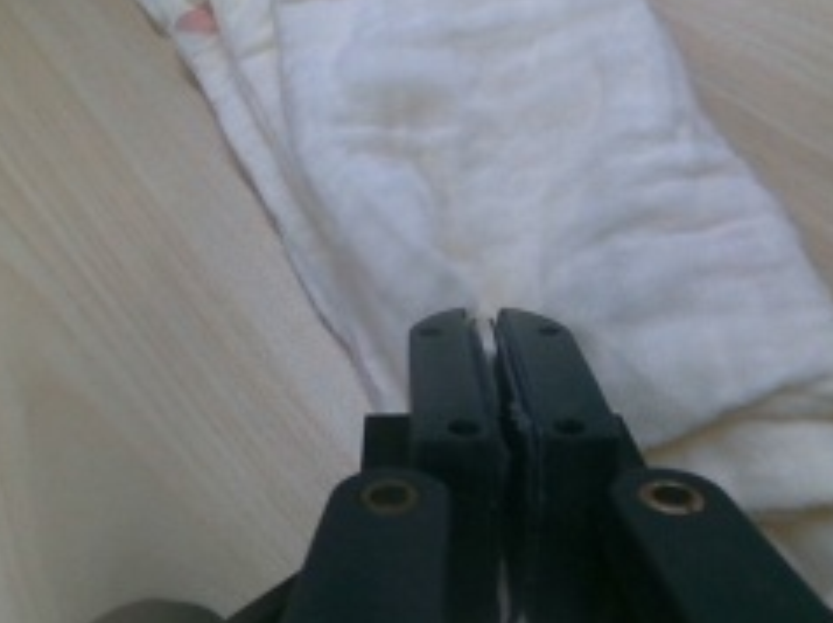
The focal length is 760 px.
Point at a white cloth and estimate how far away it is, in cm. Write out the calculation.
Location: (491, 162)
Endpoints: (329, 322), (692, 97)
Apparent size = √((692 - 329)² + (322 - 97)²) = 427 px
Actual size ≈ 6.4 cm
Distance = focal length · actual size / apparent size = 760 · 6.4 / 427 = 11.4 cm
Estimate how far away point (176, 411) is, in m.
0.128
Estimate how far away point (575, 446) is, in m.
0.072
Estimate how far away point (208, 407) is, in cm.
12.7
